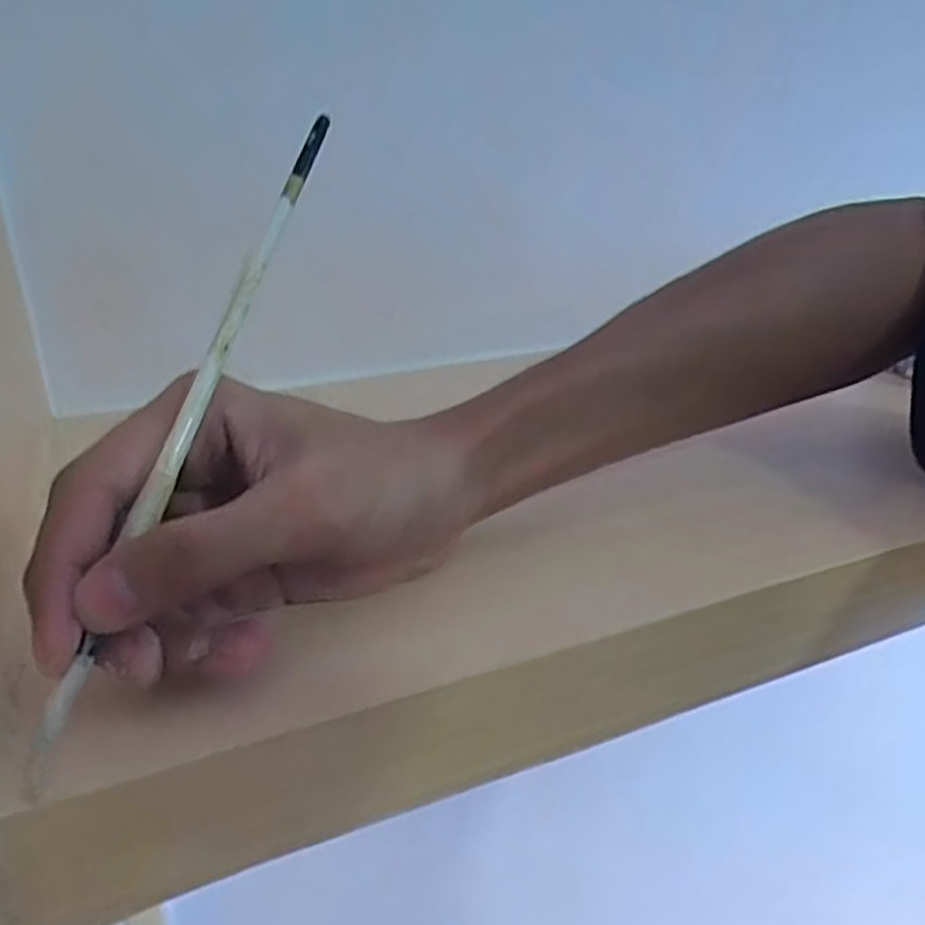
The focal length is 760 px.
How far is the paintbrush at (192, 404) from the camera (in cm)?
20.9
